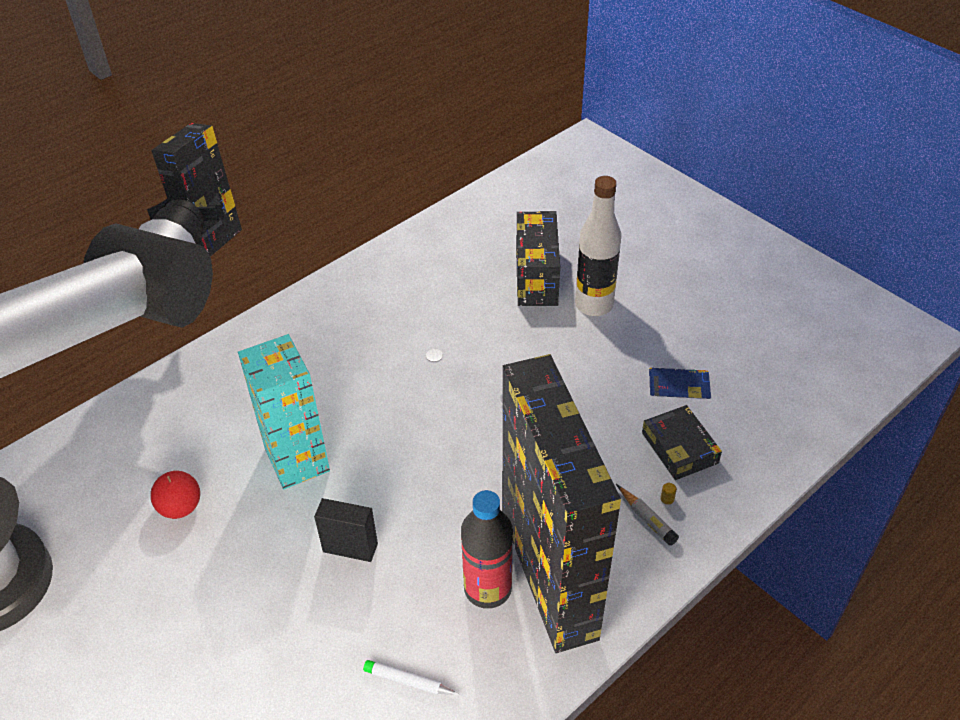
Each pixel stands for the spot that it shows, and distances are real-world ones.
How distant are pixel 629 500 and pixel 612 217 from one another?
404 millimetres

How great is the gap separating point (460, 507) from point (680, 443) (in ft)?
0.997

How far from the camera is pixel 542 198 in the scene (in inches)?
68.52

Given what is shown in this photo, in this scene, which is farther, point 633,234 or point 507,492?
point 633,234

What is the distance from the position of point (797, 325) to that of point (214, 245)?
880 millimetres

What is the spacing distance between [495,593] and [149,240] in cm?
60.8

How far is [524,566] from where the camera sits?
4.033 ft

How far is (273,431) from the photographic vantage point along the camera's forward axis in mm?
1245

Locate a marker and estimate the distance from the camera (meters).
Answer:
(650, 517), 1.274 meters

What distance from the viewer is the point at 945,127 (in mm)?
1357

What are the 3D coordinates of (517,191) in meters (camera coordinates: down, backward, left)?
(-0.293, -1.755, -0.065)

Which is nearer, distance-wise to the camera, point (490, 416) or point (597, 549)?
point (597, 549)

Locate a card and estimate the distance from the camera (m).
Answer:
(679, 383), 1.447 m

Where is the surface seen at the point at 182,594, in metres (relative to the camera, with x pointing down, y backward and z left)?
(0.286, -1.228, 0.363)

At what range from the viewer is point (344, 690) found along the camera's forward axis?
3.747 feet

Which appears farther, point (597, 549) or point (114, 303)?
point (114, 303)

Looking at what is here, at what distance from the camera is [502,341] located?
59.44 inches

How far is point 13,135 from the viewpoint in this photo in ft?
11.544

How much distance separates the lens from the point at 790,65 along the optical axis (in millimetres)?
1494
